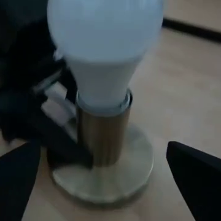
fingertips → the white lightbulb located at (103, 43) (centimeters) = 5.3
